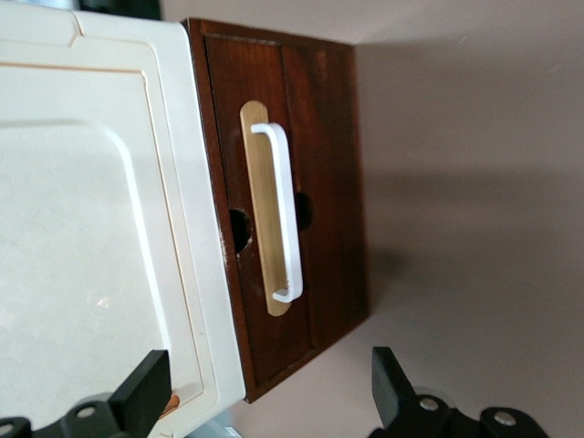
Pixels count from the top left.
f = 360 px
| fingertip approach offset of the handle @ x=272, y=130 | 6.1 in. |
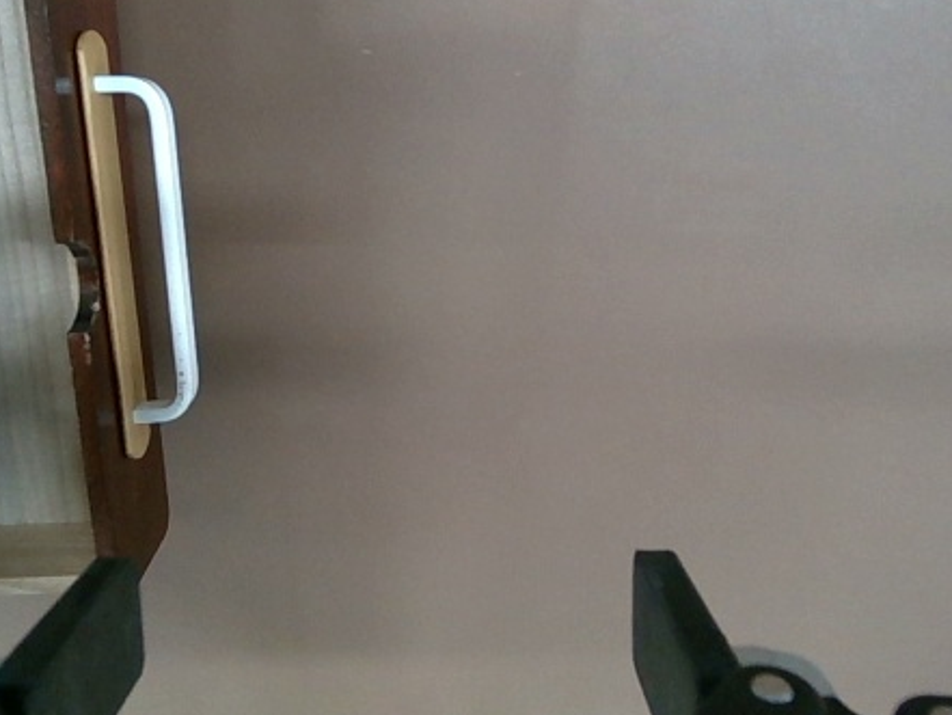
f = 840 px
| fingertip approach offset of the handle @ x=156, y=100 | 10.5 in. |
